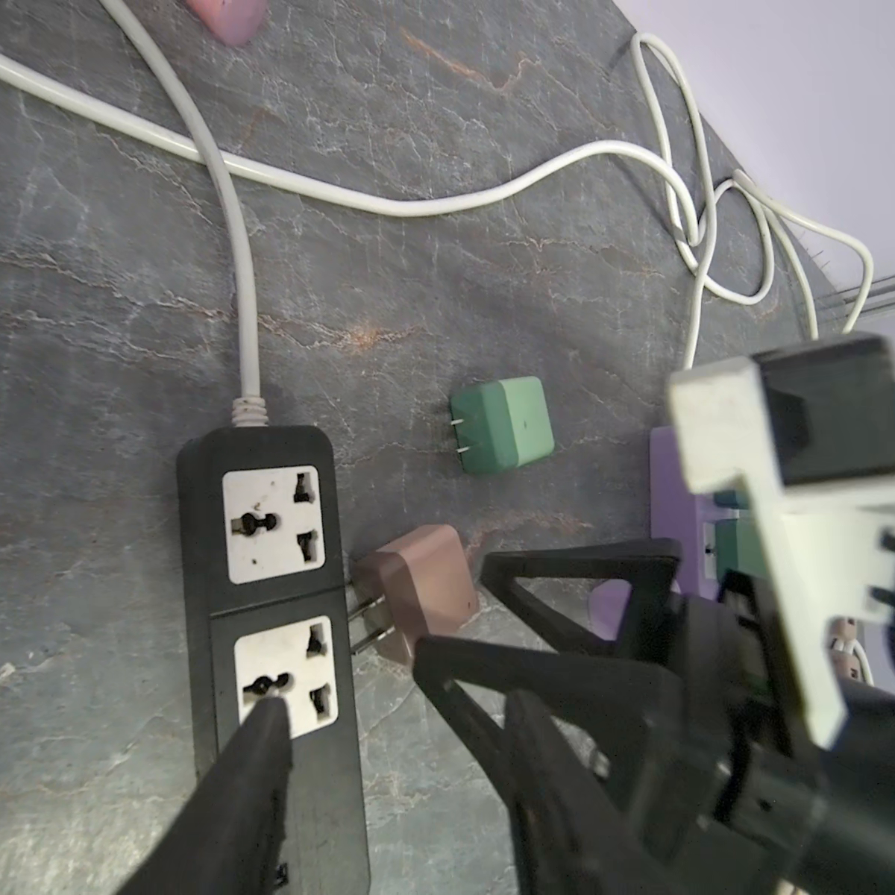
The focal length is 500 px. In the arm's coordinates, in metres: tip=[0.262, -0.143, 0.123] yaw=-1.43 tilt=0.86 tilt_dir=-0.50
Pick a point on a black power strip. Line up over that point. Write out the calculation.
Black power strip: pixel (256, 526)
Going straight down, the gripper lands at: (236, 653)
Gap right in the image ~ 0.005 m
Gap up in the image ~ 0.037 m
Image right, in the arm's axes = (cos(yaw), sin(yaw)) = (cos(-1.43), sin(-1.43)) = (0.140, -0.990)
Image up, in the arm's axes = (-sin(yaw), cos(yaw)) = (0.990, 0.140)
Move = gap right * image right + gap up * image up = 0.005 * (0.140, -0.990) + 0.037 * (0.990, 0.140) = (0.037, 0.000) m
Target = tip + move = (0.262, -0.143) + (0.037, 0.000) = (0.299, -0.143) m
Distance to move = sqrt(0.037**2 + 0.000**2) = 0.037 m
Lined up already (within 0.02 m)? 0.037 >= 0.02, so no
